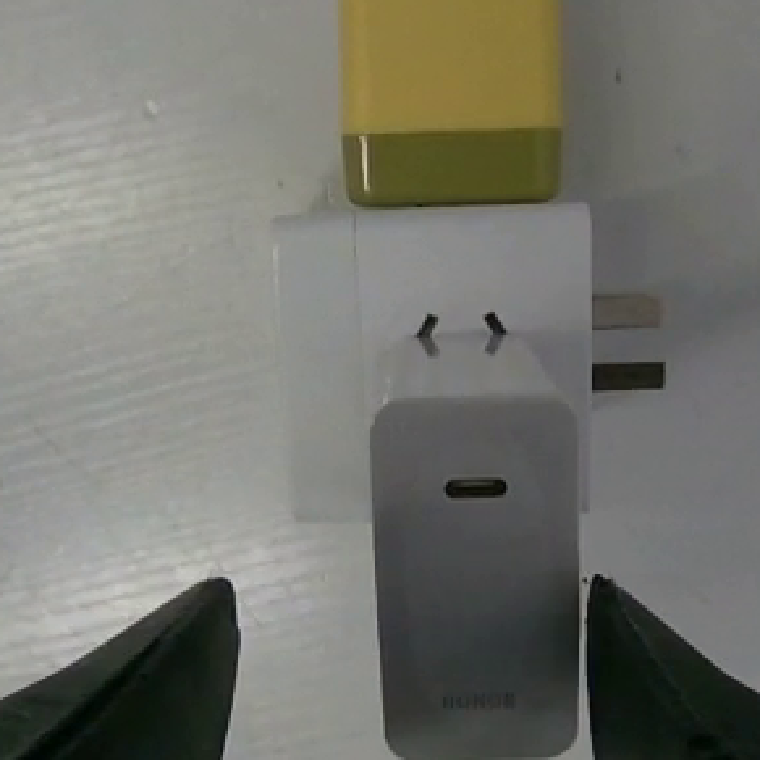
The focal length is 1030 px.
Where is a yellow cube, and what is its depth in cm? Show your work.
Pixel: (449, 27)
Opposite edges: (342, 76), (559, 76)
Size in the image = 559 - 342 = 217 px
Real size ≈ 3.9 cm
Distance = focal length × real size / size in the image = 1030 × 3.9 / 217 = 18.5 cm
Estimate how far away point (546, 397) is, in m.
0.135
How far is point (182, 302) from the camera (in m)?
0.244
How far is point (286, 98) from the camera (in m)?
0.232
